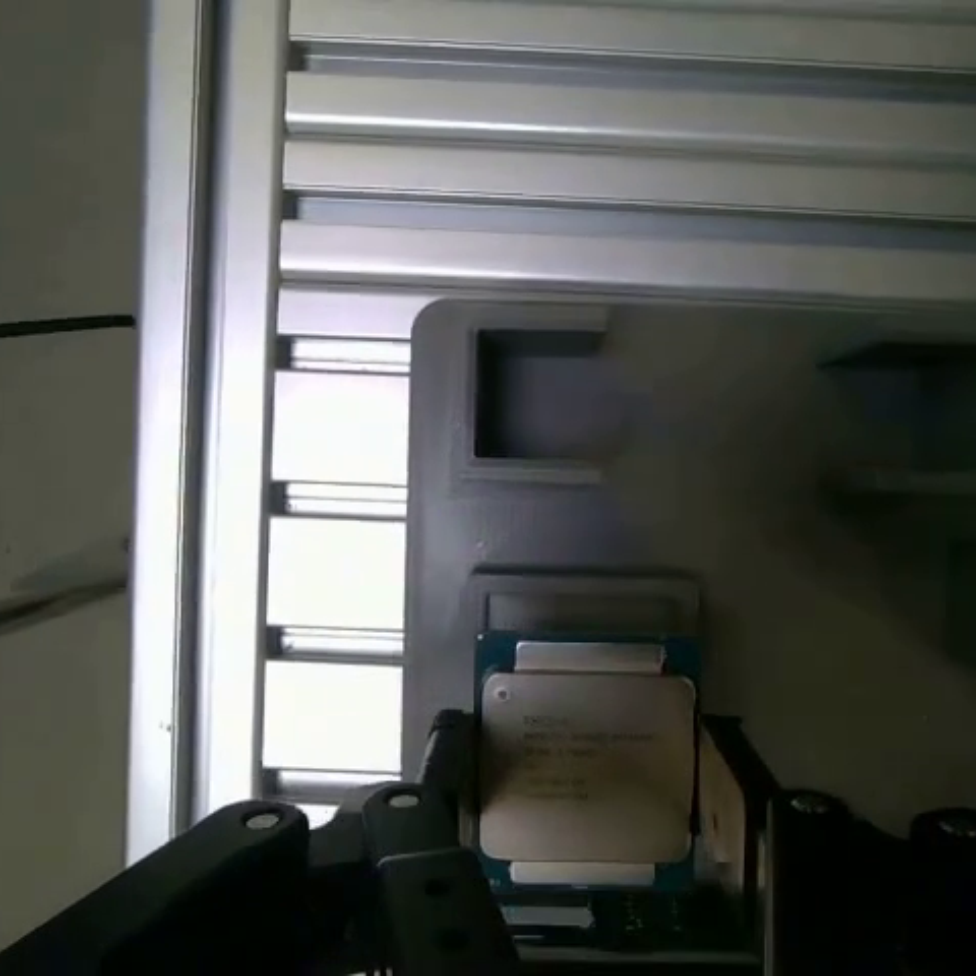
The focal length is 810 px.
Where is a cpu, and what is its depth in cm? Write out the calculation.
Pixel: (588, 781)
Edge pixels: (579, 884), (583, 640)
Size in pixels = √((583 - 579)² + (884 - 640)²) = 244 px
Physical size ≈ 4.8 cm
Distance = focal length · physical size / size in pixels = 810 · 4.8 / 244 = 15.9 cm
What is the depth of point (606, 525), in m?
0.212
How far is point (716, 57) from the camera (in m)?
0.215
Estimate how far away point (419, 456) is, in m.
0.211
